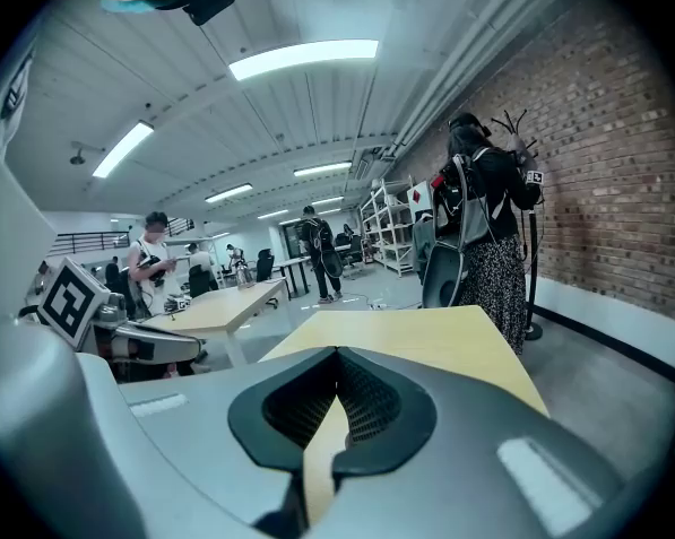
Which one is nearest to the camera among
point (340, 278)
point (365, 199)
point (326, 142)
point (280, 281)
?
point (280, 281)

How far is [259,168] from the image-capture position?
113.27 inches

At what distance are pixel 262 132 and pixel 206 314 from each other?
272.8 cm

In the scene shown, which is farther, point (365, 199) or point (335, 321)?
point (365, 199)

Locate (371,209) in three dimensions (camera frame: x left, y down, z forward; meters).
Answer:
(-0.978, -1.724, 4.689)

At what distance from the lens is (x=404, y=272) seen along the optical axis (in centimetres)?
343.1

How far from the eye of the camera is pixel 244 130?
1893mm

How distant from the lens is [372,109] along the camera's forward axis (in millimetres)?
1990

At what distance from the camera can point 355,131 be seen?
2581 millimetres

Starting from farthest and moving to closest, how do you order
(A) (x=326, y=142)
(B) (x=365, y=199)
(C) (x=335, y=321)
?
(B) (x=365, y=199)
(A) (x=326, y=142)
(C) (x=335, y=321)

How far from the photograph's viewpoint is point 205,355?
64.42 inches

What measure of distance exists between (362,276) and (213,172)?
3988mm

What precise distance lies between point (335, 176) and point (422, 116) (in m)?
3.11

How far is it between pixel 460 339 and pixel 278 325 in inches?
92.72

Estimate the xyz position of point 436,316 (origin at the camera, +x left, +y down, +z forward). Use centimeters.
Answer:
(-30.0, 14.5, 46.4)

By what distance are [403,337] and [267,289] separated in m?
1.04

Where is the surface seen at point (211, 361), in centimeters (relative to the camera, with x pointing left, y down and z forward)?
(142.9, 105.6, 156.3)

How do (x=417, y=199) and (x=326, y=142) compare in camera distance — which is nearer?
(x=417, y=199)

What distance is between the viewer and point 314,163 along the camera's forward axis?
357.4cm

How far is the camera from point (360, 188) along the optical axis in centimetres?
481.4

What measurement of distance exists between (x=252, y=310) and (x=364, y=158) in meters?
3.92

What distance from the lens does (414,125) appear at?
197.1 cm

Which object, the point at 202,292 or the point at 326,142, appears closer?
the point at 202,292
